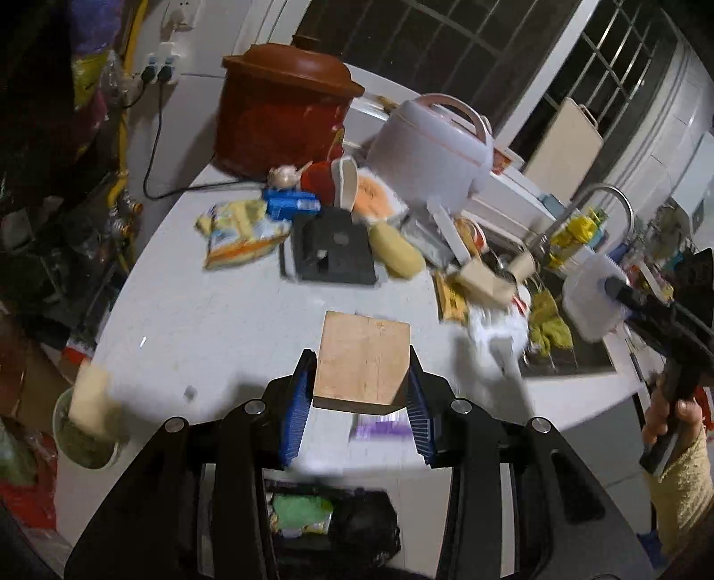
How far is the yellow sponge seen at 396,249 to the snack bag seen at 241,232? Tell me briefly.
Answer:
Estimated: 19.6cm.
Give me the depth of the yellow sponge seen at 396,249. Tell me briefly.
Answer:
About 35.7cm.
Tell me how far it is between the black block seen at 335,249 and the white counter seen at 214,321. Tell me briefly.
Answer:
15.6cm or so.
